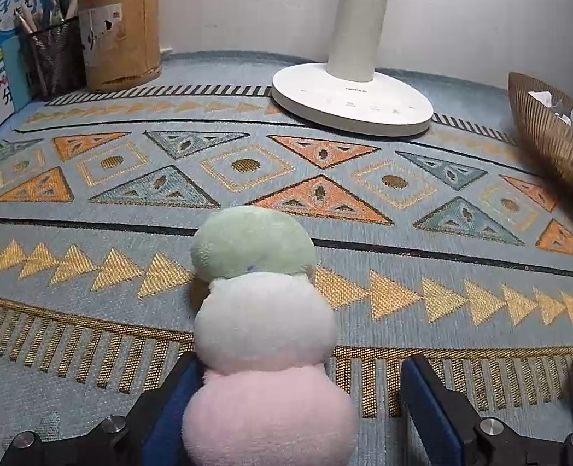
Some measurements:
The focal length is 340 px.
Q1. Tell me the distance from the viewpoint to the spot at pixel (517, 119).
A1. Approximately 0.262 m.

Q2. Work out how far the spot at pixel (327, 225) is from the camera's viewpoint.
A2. It's roughly 0.181 m from the lens.

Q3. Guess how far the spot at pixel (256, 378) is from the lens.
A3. 0.088 m, roughly.

